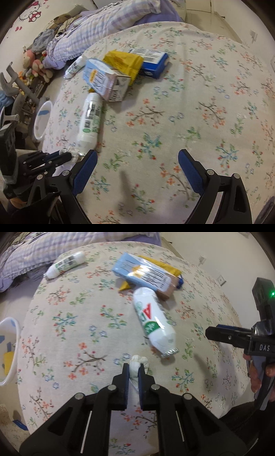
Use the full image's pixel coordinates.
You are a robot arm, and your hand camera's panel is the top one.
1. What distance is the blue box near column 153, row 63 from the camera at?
Around 169 millimeters.
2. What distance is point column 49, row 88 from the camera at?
Around 1122 millimeters.
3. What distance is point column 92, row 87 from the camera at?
Around 185 millimeters.
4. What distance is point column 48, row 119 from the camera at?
Around 422 millimeters.
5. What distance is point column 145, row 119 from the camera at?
Around 166 millimeters.
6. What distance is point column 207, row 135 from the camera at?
Around 131 millimeters.
